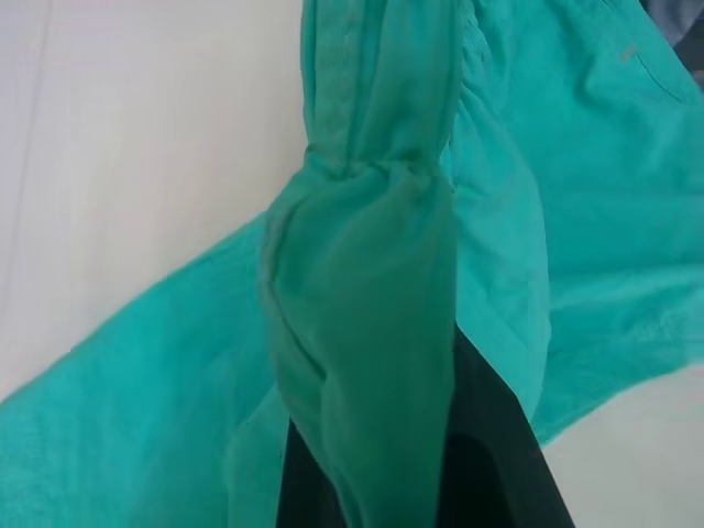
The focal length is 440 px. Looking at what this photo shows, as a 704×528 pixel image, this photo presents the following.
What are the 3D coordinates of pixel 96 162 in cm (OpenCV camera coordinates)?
(-15.8, -6.3, 26.4)

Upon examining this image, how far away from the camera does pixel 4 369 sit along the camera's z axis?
8.86 inches

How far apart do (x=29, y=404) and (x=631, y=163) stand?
303 millimetres

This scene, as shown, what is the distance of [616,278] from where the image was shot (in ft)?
0.599

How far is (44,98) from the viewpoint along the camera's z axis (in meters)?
0.289

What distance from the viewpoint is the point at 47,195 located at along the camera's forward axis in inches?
10.22

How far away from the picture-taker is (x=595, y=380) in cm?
17.3

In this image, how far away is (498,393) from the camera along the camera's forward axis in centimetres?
6.8

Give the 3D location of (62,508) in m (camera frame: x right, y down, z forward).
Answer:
(-0.129, 0.108, 0.188)

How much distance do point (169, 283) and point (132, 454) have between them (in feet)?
0.261

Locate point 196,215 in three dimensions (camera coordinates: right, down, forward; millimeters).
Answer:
(-88, -28, 242)

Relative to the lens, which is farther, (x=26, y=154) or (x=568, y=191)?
(x=26, y=154)

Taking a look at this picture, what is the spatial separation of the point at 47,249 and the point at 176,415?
0.135 metres

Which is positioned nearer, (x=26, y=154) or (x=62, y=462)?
(x=62, y=462)

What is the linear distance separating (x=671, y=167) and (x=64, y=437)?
304 millimetres

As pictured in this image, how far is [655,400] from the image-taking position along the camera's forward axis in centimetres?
17.8

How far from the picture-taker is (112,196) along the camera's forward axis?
9.98 inches

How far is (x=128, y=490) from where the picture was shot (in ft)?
0.608

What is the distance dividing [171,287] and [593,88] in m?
0.224

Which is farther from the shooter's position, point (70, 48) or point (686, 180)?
point (70, 48)

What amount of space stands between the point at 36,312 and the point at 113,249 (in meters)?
0.053
